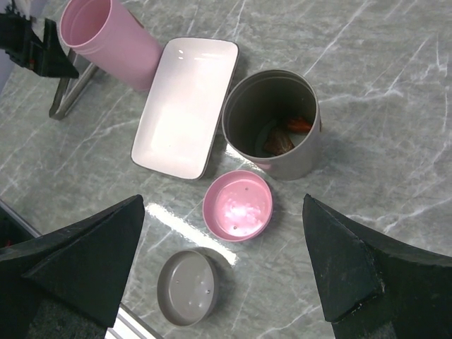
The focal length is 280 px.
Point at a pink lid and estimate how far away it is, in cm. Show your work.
Location: (237, 206)
Edge pixels: (237, 170), (237, 241)
Size in the image = 241 - 170 = 71 px
Actual size ≈ 11.0 cm
Distance from the camera = focal length * actual size / size in the image = 280 * 11.0 / 71 = 43.4 cm
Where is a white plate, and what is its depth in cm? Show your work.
Location: (174, 135)
Edge pixels: (164, 172), (203, 39)
Size in the image = sqrt((203 - 164)^2 + (172 - 39)^2) = 139 px
Actual size ≈ 24.9 cm
Distance from the camera = focal length * actual size / size in the image = 280 * 24.9 / 139 = 50.2 cm
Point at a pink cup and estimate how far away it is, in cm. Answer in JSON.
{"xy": [102, 32], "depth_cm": 40.9}
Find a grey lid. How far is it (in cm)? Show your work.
Location: (187, 285)
Edge pixels: (187, 250), (187, 325)
Size in the image = 325 - 250 = 75 px
Actual size ≈ 11.3 cm
Distance from the camera = focal length * actual size / size in the image = 280 * 11.3 / 75 = 42.2 cm
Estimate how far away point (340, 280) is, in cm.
9.7
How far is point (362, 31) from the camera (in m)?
0.437
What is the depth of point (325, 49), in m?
0.451
